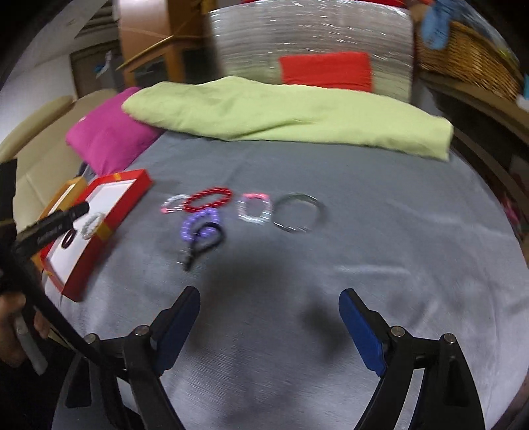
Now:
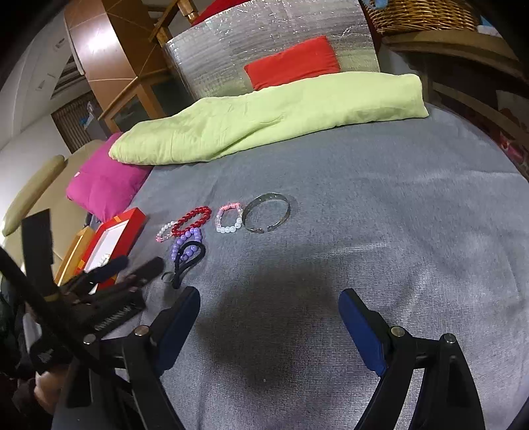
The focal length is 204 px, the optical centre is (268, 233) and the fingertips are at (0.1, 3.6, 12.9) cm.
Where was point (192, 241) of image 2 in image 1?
[212, 223]
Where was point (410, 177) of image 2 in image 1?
[428, 215]
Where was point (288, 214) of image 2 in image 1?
[319, 220]
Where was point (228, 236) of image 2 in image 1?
[253, 227]
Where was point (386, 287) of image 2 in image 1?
[403, 309]
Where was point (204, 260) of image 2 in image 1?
[223, 246]
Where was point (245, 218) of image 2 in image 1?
[273, 212]
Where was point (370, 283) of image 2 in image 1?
[391, 303]
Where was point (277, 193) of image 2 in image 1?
[310, 196]
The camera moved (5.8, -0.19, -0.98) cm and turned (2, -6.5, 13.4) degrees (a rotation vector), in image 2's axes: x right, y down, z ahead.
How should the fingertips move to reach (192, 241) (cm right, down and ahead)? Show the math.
Match in image 1: (212, 223)
Lens distortion: small
With the camera's turn undone = (212, 223) rotated by (-2, 6.5, -13.4) degrees = (236, 240)
Disparity in x = 236 − 192 = 44 px
Pixels from centre = 236 − 268 = -32 px
Depth = (focal length × move right − pixels from centre × move ahead) ÷ disparity = (204 × 5.8 − (-32) × (-0.98)) ÷ 44 = (1183.2 − 31.36) ÷ 44 = 1151.84 ÷ 44 = 26.2 cm
Right of the camera ≈ -10.1 cm
Down from the camera ≈ 1.2 cm
Offset = (right, down, depth) − fingertips = (-10.1, 1.2, 26.2) − (0.1, 3.6, 12.9) = (-10.2, -2.4, 13.3) cm
If I closed now, would that point be between the fingertips? no
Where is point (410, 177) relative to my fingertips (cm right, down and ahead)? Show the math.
Match in image 1: (428, 215)
Lens distortion: too large to triangulate
Depth ≈ 20.9 cm
Right of the camera ≈ 18.4 cm
Down from the camera ≈ -7.1 cm
Offset = (right, down, depth) − fingertips = (18.4, -7.1, 20.9) − (0.1, 3.6, 12.9) = (18.3, -10.7, 8.0) cm
If I closed now, would that point be between the fingertips? no
